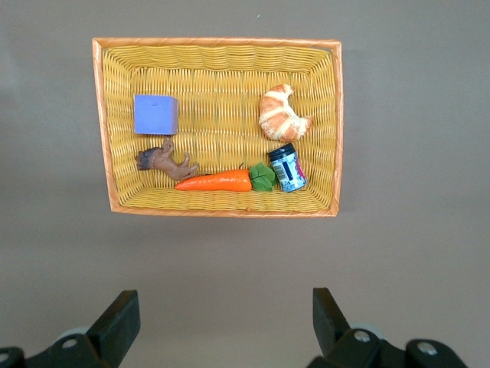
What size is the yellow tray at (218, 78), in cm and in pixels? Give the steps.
True span ≈ 39.4 cm
Edges: (100, 127), (342, 127)
Span in the image = 342 − 100 = 242 px
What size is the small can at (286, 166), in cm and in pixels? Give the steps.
True span ≈ 7.9 cm
Edges: (279, 147), (296, 189)
Span in the image = √((296 − 279)² + (189 − 147)²) = 45 px
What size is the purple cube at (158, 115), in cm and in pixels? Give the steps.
True span ≈ 6.8 cm
Edges: (134, 115), (177, 115)
Span in the image = 177 − 134 = 43 px
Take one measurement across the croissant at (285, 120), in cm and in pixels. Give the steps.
True span ≈ 9.7 cm
Edges: (266, 92), (298, 139)
Span in the image = √((298 − 266)² + (139 − 92)²) = 57 px
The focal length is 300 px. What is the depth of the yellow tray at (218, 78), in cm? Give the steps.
Depth = focal length × true span / span in the image = 300 × 39.4 / 242 = 48.8 cm
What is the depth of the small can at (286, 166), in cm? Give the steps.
Depth = focal length × true span / span in the image = 300 × 7.9 / 45 = 52.7 cm
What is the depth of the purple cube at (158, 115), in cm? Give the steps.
Depth = focal length × true span / span in the image = 300 × 6.8 / 43 = 47.4 cm
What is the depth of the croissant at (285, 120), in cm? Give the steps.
Depth = focal length × true span / span in the image = 300 × 9.7 / 57 = 51.1 cm
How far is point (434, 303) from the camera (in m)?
0.60
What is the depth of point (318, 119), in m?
0.52
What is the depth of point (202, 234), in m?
0.58
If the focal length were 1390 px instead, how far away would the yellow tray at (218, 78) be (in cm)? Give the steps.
Depth = focal length × true span / span in the image = 1390 × 39.4 / 242 = 226.3 cm
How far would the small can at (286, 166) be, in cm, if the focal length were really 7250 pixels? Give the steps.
Depth = focal length × true span / span in the image = 7250 × 7.9 / 45 = 1272.8 cm
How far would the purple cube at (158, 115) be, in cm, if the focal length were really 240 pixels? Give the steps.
Depth = focal length × true span / span in the image = 240 × 6.8 / 43 = 38.0 cm
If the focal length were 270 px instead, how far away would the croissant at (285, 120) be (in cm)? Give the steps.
Depth = focal length × true span / span in the image = 270 × 9.7 / 57 = 45.9 cm
